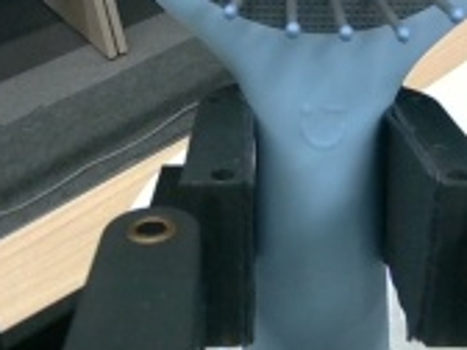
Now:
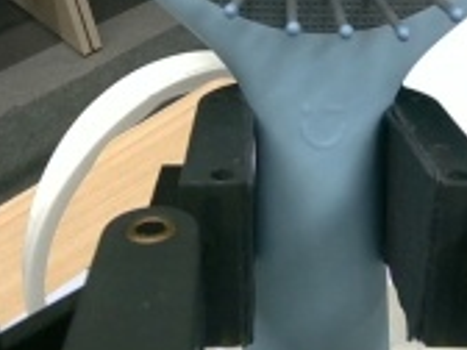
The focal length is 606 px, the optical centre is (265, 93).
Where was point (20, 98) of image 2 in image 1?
[46, 98]
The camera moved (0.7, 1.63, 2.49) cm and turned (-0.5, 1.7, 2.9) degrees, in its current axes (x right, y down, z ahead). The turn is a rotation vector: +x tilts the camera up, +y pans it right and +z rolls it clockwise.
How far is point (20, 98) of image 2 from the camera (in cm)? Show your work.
In image 1: (46, 98)
Lens distortion: small
With the camera's turn undone = (46, 98) rotated by (0.5, -1.7, -2.9) degrees = (26, 104)
Shift in x = 26 - 20 = 6 px, too small to triangulate
Estimated depth ≈ 157.8 cm
